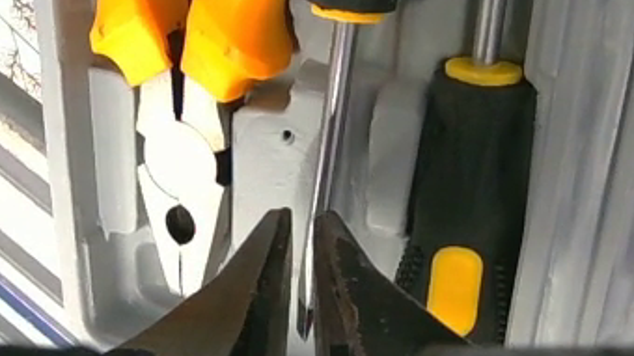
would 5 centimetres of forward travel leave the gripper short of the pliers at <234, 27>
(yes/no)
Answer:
no
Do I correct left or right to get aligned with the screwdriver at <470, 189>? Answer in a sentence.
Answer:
To bring the tool in line with the screwdriver at <470, 189>, nudge it right.
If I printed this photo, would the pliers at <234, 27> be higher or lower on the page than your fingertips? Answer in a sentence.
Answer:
In the photo, the pliers at <234, 27> appears higher than the fingertips.
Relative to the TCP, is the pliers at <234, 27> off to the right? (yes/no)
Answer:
no
